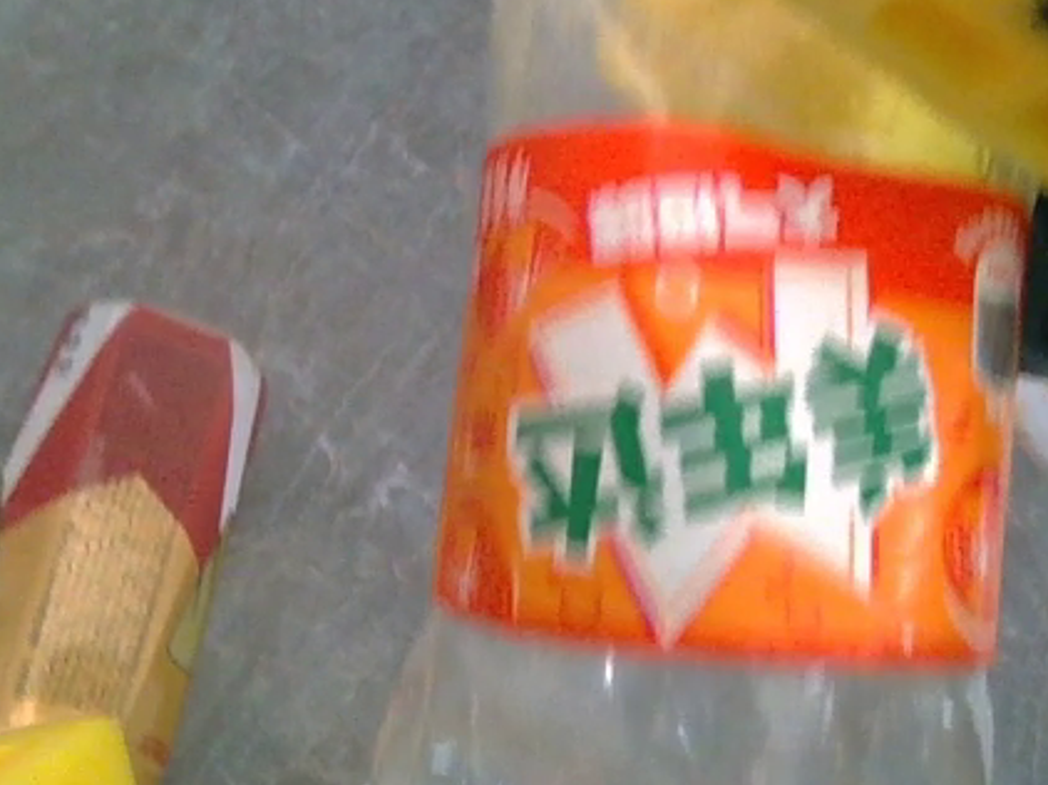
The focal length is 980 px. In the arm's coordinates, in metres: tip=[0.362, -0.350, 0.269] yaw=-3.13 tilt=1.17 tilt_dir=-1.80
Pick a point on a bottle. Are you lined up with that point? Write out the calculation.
Bottle: at (716, 428)
Where the gripper would land if it went straight down: (606, 741)
Offset right in the picture ≈ -0.009 m (as if seen from straight overhead; perspective puts the point's pixel right of the landing spot)
Offset up in the picture ≈ 0.013 m
Picture right, in the arm's axes = (cos(yaw), sin(yaw)) = (cos(-3.13), sin(-3.13)) = (-1.000, -0.012)
Picture up, in the arm's axes = (-sin(yaw), cos(yaw)) = (0.012, -1.000)
Move = offset right × picture right + offset up × picture up = -0.009 × (-1.000, -0.012) + 0.013 × (0.012, -1.000) = (0.009, -0.013) m
Target = tip + move = (0.362, -0.350) + (0.009, -0.013) = (0.371, -0.363) m
Distance to move = √(0.009² + (-0.013)²) = 0.016 m
Lined up (within 0.02 m)? 0.016 < 0.02, so yes
